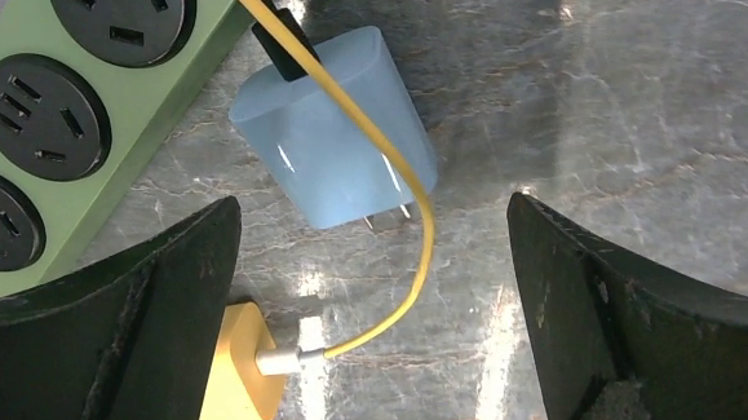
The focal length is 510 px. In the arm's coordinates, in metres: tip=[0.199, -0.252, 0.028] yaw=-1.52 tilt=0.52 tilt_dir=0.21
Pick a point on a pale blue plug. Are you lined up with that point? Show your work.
Pale blue plug: pixel (335, 176)
Spot straight below the gripper: (378, 185)
Offset right in the picture ≈ -0.008 m
Offset up in the picture ≈ 0.017 m
Picture right, in the arm's axes = (cos(yaw), sin(yaw)) = (cos(-1.52), sin(-1.52)) = (0.051, -0.999)
Picture up, in the arm's axes = (-sin(yaw), cos(yaw)) = (0.999, 0.051)
Move = offset right * picture right + offset up * picture up = -0.008 * (0.051, -0.999) + 0.017 * (0.999, 0.051) = (0.017, 0.009) m
Target = tip + move = (0.199, -0.252) + (0.017, 0.009) = (0.216, -0.243) m
Distance to move = sqrt(0.017^2 + 0.009^2) = 0.019 m
Lined up (within 0.02 m)? 0.019 < 0.02, so yes
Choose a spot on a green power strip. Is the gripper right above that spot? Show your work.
Green power strip: pixel (145, 101)
Spot straight below the gripper: (378, 185)
Offset right in the picture ≈ -0.058 m
Offset up in the picture ≈ 0.035 m
Picture right, in the arm's axes = (cos(yaw), sin(yaw)) = (cos(-1.52), sin(-1.52)) = (0.051, -0.999)
Picture up, in the arm's axes = (-sin(yaw), cos(yaw)) = (0.999, 0.051)
Move = offset right * picture right + offset up * picture up = -0.058 * (0.051, -0.999) + 0.035 * (0.999, 0.051) = (0.032, 0.060) m
Target = tip + move = (0.199, -0.252) + (0.032, 0.060) = (0.231, -0.192) m
Distance to move = sqrt(0.032^2 + 0.060^2) = 0.068 m
Lined up (within 0.02 m)? 0.068 >= 0.02, so no
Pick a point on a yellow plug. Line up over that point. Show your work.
Yellow plug: pixel (243, 398)
Spot straight below the gripper: (378, 185)
Offset right in the picture ≈ -0.046 m
Offset up in the picture ≈ -0.075 m
Picture right, in the arm's axes = (cos(yaw), sin(yaw)) = (cos(-1.52), sin(-1.52)) = (0.051, -0.999)
Picture up, in the arm's axes = (-sin(yaw), cos(yaw)) = (0.999, 0.051)
Move = offset right * picture right + offset up * picture up = -0.046 * (0.051, -0.999) + (-0.075) * (0.999, 0.051) = (-0.077, 0.042) m
Target = tip + move = (0.199, -0.252) + (-0.077, 0.042) = (0.122, -0.210) m
Distance to move = sqrt((-0.077)^2 + 0.042^2) = 0.088 m
Lined up already (within 0.02 m)? 0.088 >= 0.02, so no
